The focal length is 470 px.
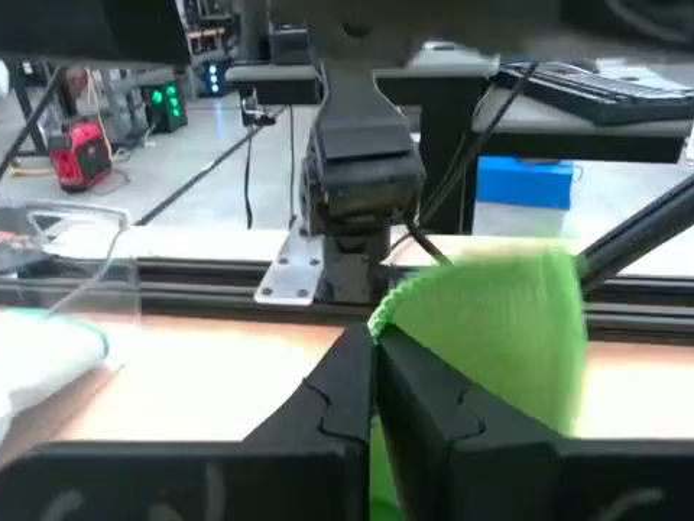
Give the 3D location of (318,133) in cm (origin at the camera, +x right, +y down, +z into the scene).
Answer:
(-2.0, -8.9, 32.9)

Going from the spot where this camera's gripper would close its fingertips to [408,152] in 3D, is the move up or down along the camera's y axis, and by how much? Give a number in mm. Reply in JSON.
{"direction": "up", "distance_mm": 98}

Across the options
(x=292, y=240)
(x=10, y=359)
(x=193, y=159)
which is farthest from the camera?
(x=193, y=159)

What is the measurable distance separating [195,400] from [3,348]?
0.404ft

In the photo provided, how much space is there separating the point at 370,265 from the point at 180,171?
3.215 m

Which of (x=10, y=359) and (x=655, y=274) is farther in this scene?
(x=655, y=274)

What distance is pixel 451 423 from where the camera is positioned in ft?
0.205

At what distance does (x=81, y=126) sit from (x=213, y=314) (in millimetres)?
3272

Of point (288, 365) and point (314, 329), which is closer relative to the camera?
point (288, 365)

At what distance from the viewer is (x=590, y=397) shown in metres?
0.304

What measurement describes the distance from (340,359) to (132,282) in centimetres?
36.5

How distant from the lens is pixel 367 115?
1.100 ft

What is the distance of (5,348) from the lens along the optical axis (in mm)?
282

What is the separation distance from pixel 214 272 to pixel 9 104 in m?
5.375

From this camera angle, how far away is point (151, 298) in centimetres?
40.5

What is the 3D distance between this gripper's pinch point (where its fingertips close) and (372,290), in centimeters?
27.5

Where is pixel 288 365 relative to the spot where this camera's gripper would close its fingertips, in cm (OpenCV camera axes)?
(-4.9, 5.6, 22.8)

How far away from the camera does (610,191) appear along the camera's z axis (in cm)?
263.6

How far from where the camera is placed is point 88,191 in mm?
3005

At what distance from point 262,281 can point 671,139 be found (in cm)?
65.4

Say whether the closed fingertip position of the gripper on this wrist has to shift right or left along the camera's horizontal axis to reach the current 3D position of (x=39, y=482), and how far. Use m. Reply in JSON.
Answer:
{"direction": "left", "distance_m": 0.029}

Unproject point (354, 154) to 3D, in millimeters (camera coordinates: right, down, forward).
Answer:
(5, -74, 329)

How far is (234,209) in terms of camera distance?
2692 millimetres

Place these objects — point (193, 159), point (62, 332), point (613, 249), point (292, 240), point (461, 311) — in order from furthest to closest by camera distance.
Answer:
point (193, 159), point (292, 240), point (613, 249), point (62, 332), point (461, 311)

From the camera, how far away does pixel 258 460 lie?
0.112 ft

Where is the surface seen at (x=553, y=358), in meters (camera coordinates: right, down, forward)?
(0.047, 0.022, 0.109)

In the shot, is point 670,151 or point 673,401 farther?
point 670,151
